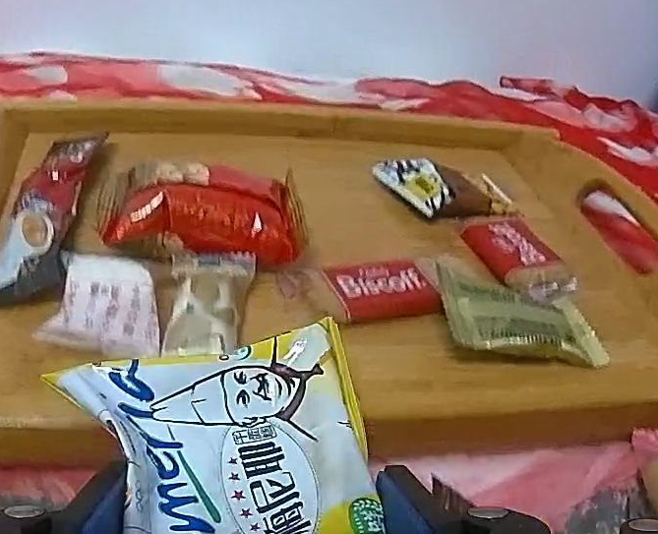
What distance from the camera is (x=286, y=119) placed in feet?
1.419

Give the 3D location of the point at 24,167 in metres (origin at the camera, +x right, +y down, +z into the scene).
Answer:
(-0.161, -0.055, 0.365)

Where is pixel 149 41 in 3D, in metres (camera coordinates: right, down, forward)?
(-0.163, -0.210, 0.642)

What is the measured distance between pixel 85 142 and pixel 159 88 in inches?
6.90

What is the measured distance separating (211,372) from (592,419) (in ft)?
0.525

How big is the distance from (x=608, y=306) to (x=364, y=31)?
0.427 meters

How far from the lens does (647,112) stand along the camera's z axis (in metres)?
0.714

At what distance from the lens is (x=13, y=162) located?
0.364 meters

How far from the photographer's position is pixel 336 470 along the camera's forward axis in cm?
15.2

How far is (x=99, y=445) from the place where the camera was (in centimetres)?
21.6

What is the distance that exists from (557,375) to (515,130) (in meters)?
0.229

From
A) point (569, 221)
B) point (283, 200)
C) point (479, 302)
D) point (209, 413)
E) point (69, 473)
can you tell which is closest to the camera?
point (209, 413)

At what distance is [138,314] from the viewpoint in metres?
0.256

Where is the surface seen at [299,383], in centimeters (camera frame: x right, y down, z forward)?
(-0.7, 2.6, 16.5)

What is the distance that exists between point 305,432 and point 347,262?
7.14 inches

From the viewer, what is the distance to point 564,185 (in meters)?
0.422

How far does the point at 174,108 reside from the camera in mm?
416

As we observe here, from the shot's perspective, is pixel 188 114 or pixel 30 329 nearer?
pixel 30 329

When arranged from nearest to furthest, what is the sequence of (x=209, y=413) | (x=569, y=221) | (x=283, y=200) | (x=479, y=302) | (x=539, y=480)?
(x=209, y=413), (x=539, y=480), (x=479, y=302), (x=283, y=200), (x=569, y=221)

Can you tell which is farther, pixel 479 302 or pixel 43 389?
pixel 479 302

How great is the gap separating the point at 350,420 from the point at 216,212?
0.155 metres

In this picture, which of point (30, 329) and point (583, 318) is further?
point (583, 318)

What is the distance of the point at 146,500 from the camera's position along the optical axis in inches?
5.42
